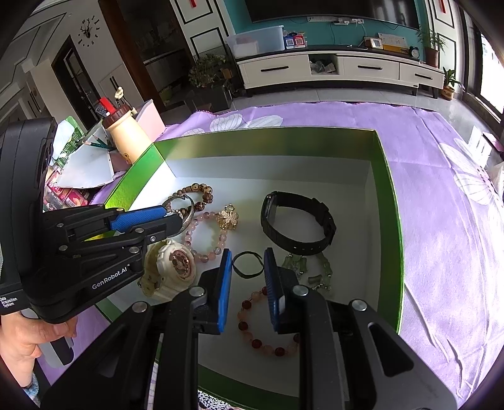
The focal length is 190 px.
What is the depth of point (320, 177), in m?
0.200
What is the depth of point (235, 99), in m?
1.660
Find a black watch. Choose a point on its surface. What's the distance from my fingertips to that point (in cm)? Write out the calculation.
Where the fingertips would meet: pixel (251, 258), depth ≈ 12.9 cm
Black watch: pixel (273, 200), depth ≈ 17.7 cm
Forward = object depth - fingertip depth = 17.7 - 12.9 = 4.8 cm
Right of the fingertips ≈ 2.1 cm
Down from the fingertips ≈ -4.1 cm
Distance = √(forward² + right² + down²) = √(4.8² + 2.1² + (-4.1)²) = 6.7 cm
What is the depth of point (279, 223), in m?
0.190
